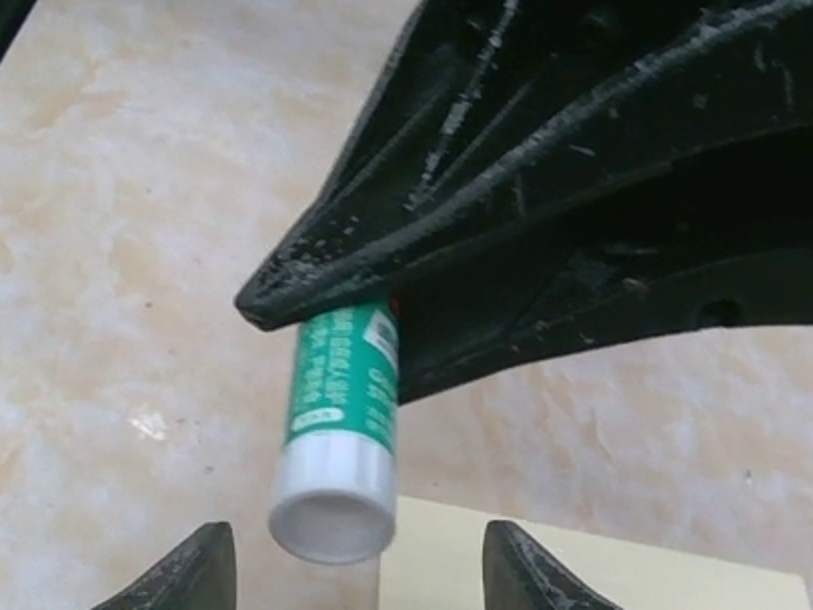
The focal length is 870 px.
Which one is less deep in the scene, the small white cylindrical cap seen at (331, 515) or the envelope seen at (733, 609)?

small white cylindrical cap

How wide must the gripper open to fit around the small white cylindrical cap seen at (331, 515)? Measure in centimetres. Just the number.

2

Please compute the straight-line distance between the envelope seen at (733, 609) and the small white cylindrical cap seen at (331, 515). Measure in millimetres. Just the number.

320

